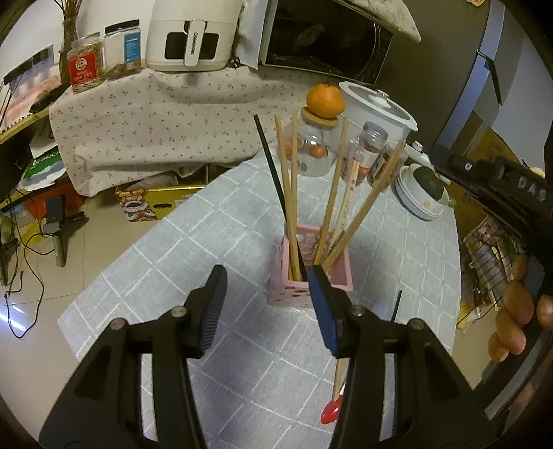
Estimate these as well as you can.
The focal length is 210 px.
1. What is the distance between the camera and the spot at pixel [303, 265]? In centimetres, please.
24.6 cm
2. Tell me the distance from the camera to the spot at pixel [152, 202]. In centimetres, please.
54.0 cm
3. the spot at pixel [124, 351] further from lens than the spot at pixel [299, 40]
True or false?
false
